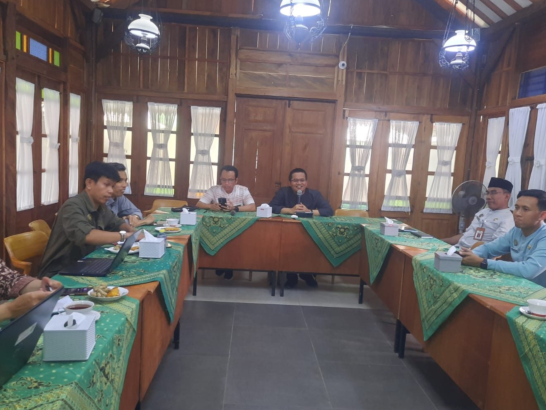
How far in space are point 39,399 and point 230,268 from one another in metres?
3.50

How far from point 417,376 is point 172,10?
5.64 metres

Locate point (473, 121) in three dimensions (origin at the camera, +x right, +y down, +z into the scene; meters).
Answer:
(3.13, -1.30, 6.69)

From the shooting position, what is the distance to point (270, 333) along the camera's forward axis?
3.57m

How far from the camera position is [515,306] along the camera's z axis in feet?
7.05

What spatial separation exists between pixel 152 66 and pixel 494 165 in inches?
206

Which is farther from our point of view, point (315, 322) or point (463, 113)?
point (463, 113)

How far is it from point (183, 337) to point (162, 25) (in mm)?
4504

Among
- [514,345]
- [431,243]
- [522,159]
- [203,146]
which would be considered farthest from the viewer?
[203,146]

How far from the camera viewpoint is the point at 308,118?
6.55 m

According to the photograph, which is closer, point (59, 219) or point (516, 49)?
point (59, 219)

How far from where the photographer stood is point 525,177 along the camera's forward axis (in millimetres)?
5445

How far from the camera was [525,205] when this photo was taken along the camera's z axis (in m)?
2.68

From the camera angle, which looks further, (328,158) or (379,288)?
(328,158)

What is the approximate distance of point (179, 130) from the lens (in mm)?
6507

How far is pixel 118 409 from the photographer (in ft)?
5.08

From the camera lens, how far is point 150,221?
3.93 m

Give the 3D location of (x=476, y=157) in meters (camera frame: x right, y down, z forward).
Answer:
(3.16, -0.73, 6.64)

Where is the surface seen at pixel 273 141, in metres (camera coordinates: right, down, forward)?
(0.01, -0.98, 6.55)

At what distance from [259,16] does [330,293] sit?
162 inches

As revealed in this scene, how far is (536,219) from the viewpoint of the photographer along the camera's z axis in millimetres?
2685

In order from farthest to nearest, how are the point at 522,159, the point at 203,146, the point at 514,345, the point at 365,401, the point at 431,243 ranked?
the point at 203,146 → the point at 522,159 → the point at 431,243 → the point at 365,401 → the point at 514,345

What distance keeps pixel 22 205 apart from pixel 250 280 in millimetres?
2678
